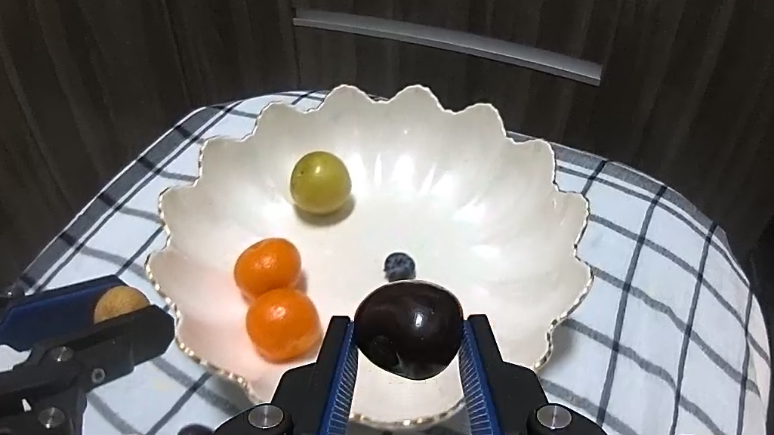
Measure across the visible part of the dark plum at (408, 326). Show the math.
Real size ≈ 2.4 cm
Opposite edges: (393, 373), (423, 282)
Size in the image = √((423 − 393)² + (373 − 282)²) = 96 px
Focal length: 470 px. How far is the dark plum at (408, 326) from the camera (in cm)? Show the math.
Depth = focal length × real size ÷ size in the image = 470 × 2.4 ÷ 96 = 11.8 cm
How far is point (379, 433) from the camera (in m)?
0.247
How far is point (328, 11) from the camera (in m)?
0.808
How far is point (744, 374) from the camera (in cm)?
24.9
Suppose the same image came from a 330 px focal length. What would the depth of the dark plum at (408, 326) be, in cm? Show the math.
Depth = focal length × real size ÷ size in the image = 330 × 2.4 ÷ 96 = 8.2 cm
